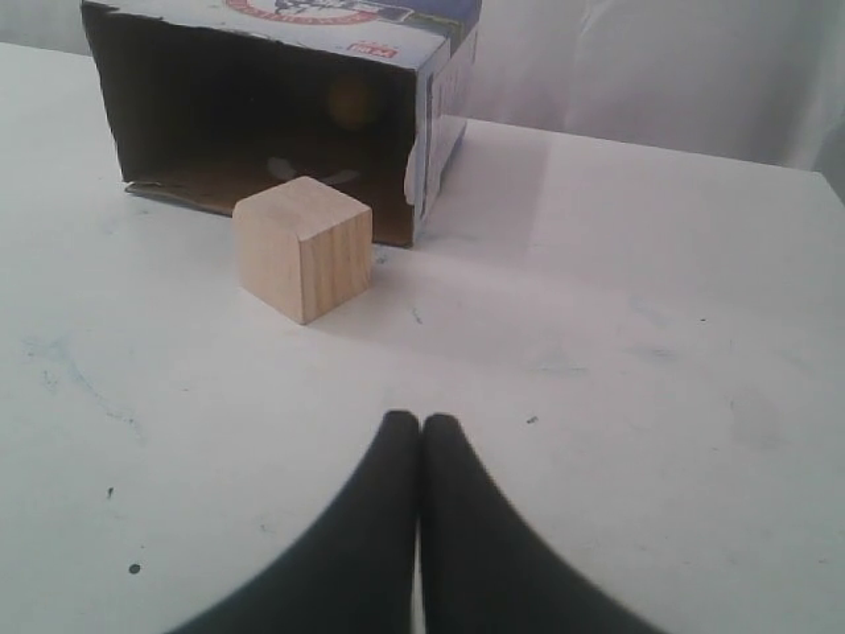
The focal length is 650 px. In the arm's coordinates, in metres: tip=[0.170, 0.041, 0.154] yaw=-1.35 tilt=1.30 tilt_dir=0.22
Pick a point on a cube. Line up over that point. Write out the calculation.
Cube: at (300, 245)
Spot straight below the gripper: below the picture
Gap right in the picture ≈ -0.063 m
Gap up in the picture ≈ 0.232 m
Picture right, in the arm's axes = (cos(yaw), sin(yaw)) = (cos(-1.35), sin(-1.35)) = (0.219, -0.976)
Picture up, in the arm's axes = (-sin(yaw), cos(yaw)) = (0.976, 0.219)
Move = gap right * picture right + gap up * picture up = -0.063 * (0.219, -0.976) + 0.232 * (0.976, 0.219) = (0.213, 0.112) m
Target = tip + move = (0.170, 0.041) + (0.213, 0.112) = (0.383, 0.153) m
Length of the move = sqrt(0.213^2 + 0.112^2) = 0.241 m
Lined up to begin with (within 0.02 m)? 0.241 >= 0.02, so no
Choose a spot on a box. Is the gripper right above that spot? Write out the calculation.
Box: at (444, 114)
Spot straight below the gripper: below the picture
Gap right in the picture ≈ 0.023 m
Gap up in the picture ≈ 0.412 m
Picture right, in the arm's axes = (cos(yaw), sin(yaw)) = (cos(-1.35), sin(-1.35)) = (0.219, -0.976)
Picture up, in the arm's axes = (-sin(yaw), cos(yaw)) = (0.976, 0.219)
Move = gap right * picture right + gap up * picture up = 0.023 * (0.219, -0.976) + 0.412 * (0.976, 0.219) = (0.407, 0.068) m
Target = tip + move = (0.170, 0.041) + (0.407, 0.068) = (0.577, 0.109) m
Length of the move = sqrt(0.407^2 + 0.068^2) = 0.413 m
Lined up (within 0.02 m)? 0.413 >= 0.02, so no
